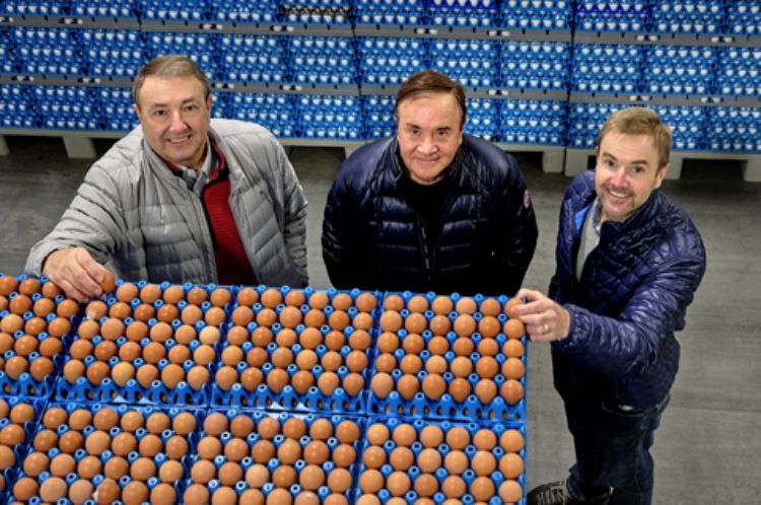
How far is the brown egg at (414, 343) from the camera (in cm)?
315.8
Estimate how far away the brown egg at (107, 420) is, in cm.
298.6
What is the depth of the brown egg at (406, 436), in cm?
292.4
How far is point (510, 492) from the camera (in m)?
2.754
